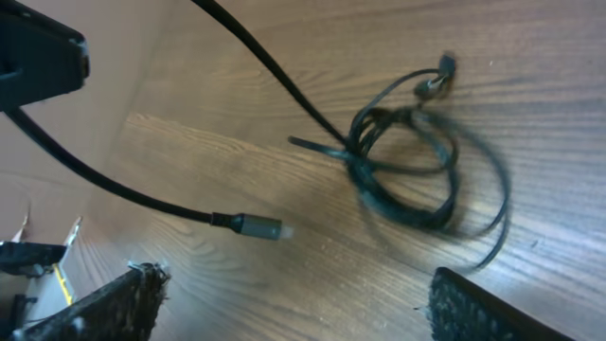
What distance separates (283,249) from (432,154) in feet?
0.658

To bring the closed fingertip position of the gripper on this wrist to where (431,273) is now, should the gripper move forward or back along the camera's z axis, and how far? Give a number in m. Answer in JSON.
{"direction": "forward", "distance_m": 0.175}

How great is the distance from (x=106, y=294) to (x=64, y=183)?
33.49 inches

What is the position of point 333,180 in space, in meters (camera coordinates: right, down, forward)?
(0.039, 0.013, 0.360)

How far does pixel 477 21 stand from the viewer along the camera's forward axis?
313 mm

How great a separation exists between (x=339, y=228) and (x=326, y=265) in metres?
0.042

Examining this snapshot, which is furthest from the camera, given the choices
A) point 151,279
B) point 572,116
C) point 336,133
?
point 336,133

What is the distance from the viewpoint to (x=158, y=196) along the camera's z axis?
0.586 meters

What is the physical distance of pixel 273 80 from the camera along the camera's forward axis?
482mm

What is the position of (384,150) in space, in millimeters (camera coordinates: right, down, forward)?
(91, -21, 333)

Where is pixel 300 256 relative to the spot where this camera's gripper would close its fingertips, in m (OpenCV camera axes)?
(0.000, 0.066, 0.261)

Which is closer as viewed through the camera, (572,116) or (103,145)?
(572,116)

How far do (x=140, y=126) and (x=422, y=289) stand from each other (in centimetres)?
71.0

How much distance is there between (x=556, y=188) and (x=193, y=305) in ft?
1.459

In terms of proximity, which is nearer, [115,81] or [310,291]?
[310,291]

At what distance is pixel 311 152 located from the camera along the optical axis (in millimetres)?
392

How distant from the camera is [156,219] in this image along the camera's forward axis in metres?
0.567

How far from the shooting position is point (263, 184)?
1.401 ft

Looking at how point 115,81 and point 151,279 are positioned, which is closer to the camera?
point 151,279

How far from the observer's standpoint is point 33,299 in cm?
310.6

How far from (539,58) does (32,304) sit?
431.7cm

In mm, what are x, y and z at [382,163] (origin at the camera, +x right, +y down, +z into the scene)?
(87, -6, 330)

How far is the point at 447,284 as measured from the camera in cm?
8.5

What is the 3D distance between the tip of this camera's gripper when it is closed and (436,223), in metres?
0.223

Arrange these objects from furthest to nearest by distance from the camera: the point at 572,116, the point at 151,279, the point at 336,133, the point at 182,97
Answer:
1. the point at 182,97
2. the point at 336,133
3. the point at 572,116
4. the point at 151,279

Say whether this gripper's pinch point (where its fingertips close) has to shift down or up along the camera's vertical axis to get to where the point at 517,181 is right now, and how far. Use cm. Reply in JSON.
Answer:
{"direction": "up", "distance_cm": 2.5}
